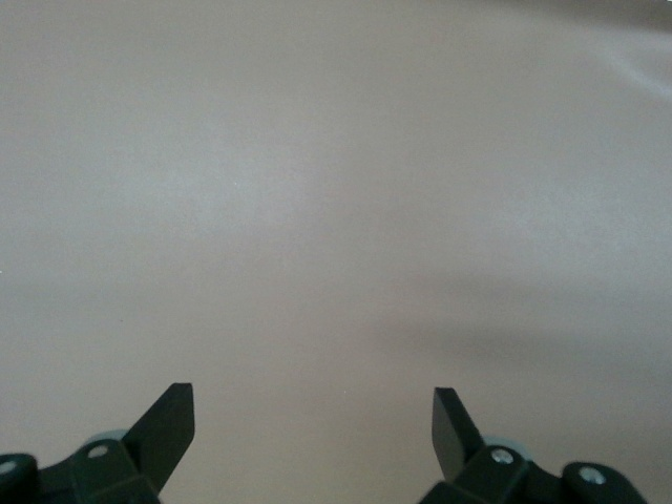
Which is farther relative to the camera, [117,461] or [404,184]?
[404,184]

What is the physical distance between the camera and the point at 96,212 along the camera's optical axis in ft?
1.977

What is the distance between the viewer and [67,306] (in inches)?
24.04

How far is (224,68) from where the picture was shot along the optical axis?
58.6cm

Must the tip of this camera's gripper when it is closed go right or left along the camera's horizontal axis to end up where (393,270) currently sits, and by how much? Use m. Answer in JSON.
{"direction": "right", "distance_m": 0.089}

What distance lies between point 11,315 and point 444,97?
2.377 ft

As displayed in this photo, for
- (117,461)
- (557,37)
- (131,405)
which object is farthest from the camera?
(131,405)

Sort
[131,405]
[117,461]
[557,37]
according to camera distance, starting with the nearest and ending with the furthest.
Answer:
[117,461]
[557,37]
[131,405]

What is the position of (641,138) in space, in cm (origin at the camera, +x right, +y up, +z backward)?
(43.0, 16.9, -57.5)

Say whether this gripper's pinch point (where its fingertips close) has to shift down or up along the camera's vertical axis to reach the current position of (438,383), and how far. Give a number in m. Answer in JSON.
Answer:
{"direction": "down", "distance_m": 0.126}

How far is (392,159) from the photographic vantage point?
0.587m

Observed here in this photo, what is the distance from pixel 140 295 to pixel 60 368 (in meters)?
0.170

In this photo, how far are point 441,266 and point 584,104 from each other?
12.07 inches

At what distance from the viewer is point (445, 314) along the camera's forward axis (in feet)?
1.953

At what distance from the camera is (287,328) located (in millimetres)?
603

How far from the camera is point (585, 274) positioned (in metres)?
0.587

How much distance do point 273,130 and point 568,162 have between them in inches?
16.82

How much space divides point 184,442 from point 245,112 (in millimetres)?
531

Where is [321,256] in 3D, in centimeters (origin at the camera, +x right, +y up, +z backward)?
(-2.6, 0.0, -59.6)

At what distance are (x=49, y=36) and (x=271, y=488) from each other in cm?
74.8

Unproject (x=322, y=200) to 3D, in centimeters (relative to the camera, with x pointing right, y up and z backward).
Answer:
(-2.4, 8.2, -59.3)

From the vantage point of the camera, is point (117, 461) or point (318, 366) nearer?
point (117, 461)

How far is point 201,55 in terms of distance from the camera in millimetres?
586

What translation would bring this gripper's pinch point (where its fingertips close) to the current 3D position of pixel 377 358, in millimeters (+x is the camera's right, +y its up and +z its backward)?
(67, -88, -437)

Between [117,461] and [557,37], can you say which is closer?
[117,461]

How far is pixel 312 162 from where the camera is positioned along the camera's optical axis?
0.590m

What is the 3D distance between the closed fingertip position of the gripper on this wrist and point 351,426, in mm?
483
